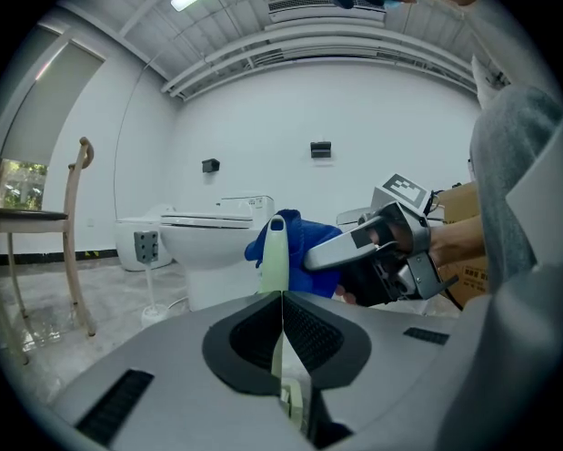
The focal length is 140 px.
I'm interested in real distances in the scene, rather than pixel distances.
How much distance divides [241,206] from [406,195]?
87.2 centimetres

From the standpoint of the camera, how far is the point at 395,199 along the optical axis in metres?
0.129

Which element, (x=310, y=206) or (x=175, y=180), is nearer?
(x=310, y=206)

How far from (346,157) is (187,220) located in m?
1.191

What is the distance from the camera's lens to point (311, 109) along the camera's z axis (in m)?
1.085

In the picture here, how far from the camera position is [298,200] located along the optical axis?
1.109 m

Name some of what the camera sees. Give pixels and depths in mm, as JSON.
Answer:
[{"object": "toilet brush", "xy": [275, 255], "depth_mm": 122}]

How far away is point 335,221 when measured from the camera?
1.039 m

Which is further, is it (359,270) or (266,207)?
(266,207)

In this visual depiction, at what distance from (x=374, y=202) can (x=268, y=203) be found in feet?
2.460

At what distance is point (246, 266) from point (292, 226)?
0.638m

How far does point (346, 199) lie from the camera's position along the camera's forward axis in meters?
1.021

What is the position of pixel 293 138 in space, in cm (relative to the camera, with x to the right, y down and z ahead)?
(10.7, -78.7, 112.3)

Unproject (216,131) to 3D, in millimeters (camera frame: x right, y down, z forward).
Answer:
(-767, -1096, 1333)

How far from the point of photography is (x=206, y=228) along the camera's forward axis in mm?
433

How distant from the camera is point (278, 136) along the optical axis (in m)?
1.154

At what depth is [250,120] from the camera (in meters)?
1.230

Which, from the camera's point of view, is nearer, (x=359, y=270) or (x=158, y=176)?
(x=359, y=270)
